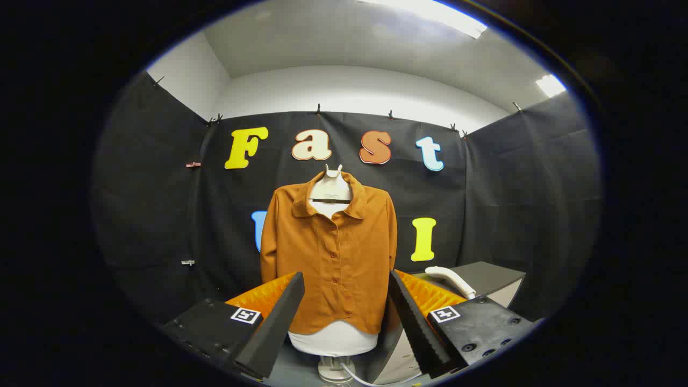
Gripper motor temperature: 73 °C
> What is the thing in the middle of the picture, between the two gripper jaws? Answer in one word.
Shirt
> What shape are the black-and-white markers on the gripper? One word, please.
Square
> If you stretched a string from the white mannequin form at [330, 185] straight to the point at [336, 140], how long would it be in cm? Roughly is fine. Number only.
56
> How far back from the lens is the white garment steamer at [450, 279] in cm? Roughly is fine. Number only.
46
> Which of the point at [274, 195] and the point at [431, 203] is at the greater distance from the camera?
point at [431, 203]
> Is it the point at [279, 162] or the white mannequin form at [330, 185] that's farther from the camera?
point at [279, 162]
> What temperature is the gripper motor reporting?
73 °C
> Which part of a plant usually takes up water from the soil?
The roots
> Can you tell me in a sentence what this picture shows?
A gripper with two jaws faces an orange-brown collared garment on a white form, in front of a black curtain decorated with colorful letters.
